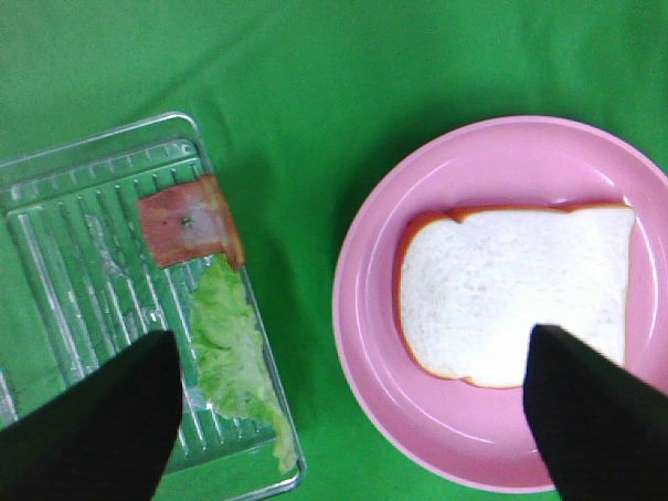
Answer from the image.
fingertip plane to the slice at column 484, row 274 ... 0.168 meters
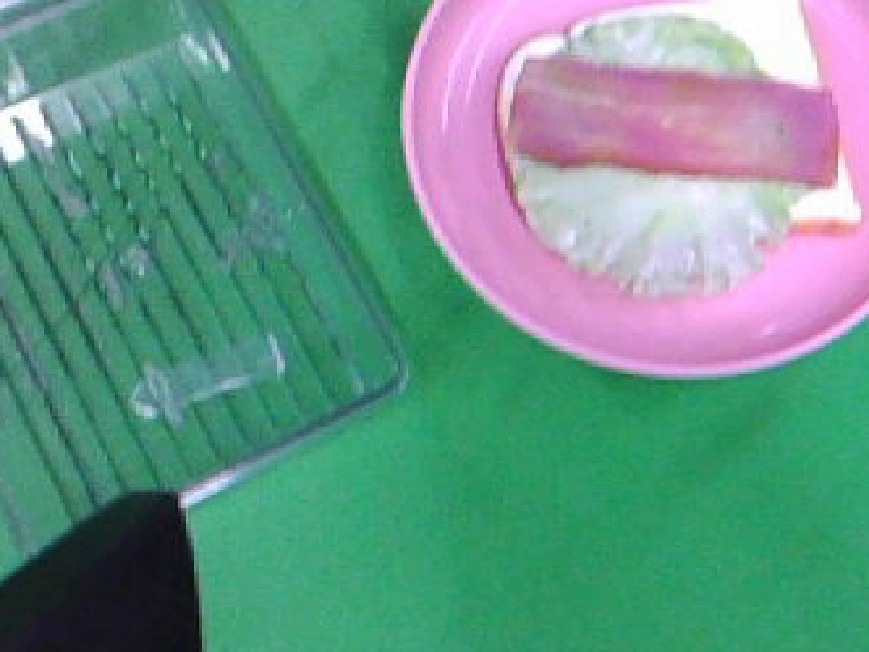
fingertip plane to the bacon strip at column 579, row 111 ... 0.378 meters
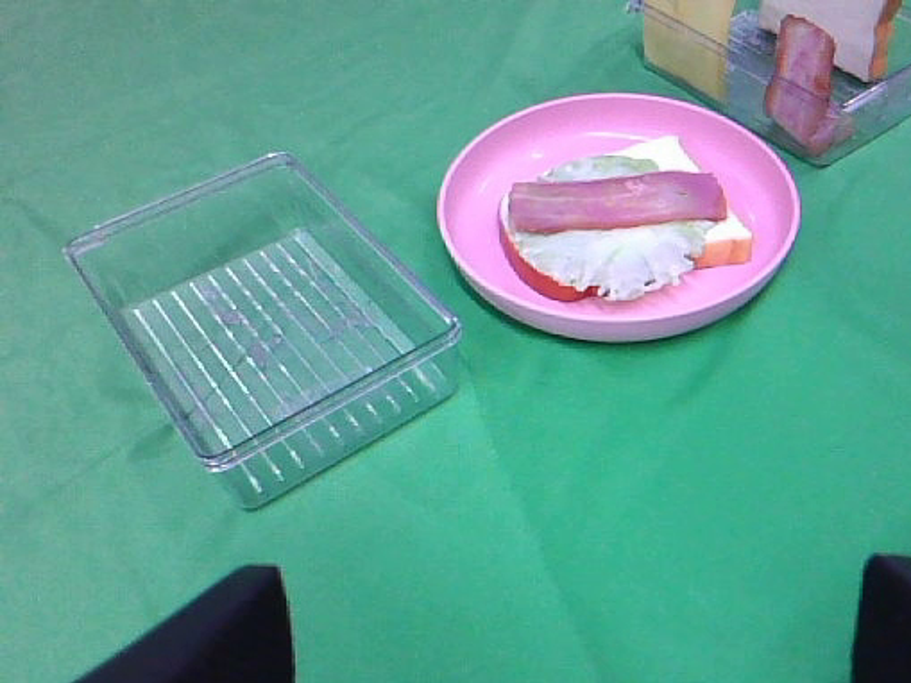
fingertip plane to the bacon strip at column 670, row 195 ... 0.418 meters
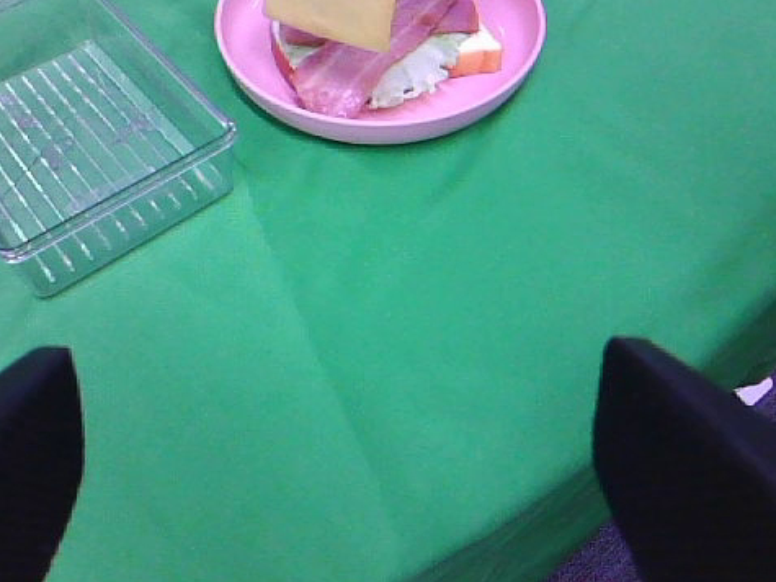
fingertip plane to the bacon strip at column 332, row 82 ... 0.374 meters
